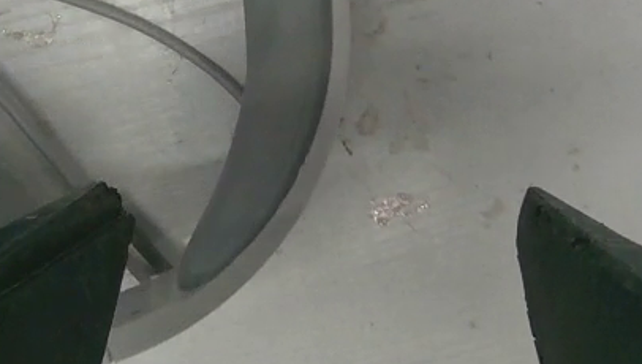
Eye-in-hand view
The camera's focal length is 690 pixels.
- farther from lens, the spot at (x=128, y=15) or the spot at (x=517, y=337): spot at (x=517, y=337)
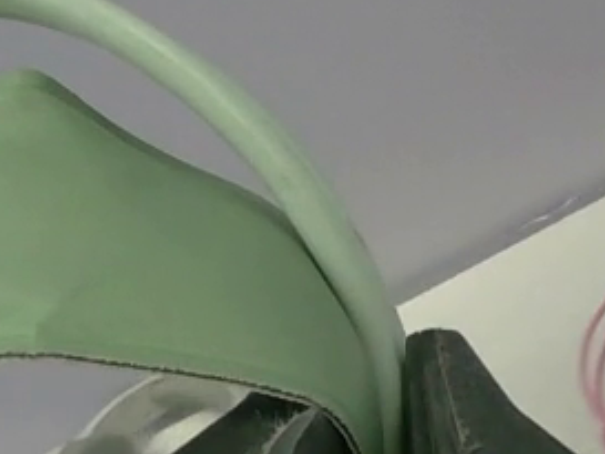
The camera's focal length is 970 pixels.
- farther from lens, the spot at (x=171, y=195) or the spot at (x=131, y=413): spot at (x=131, y=413)
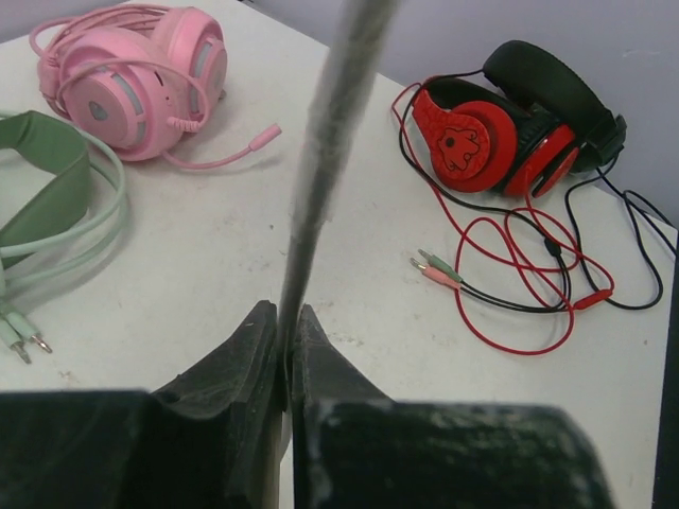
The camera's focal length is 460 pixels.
- farther from lens, the spot at (x=659, y=297) or the spot at (x=84, y=455): spot at (x=659, y=297)
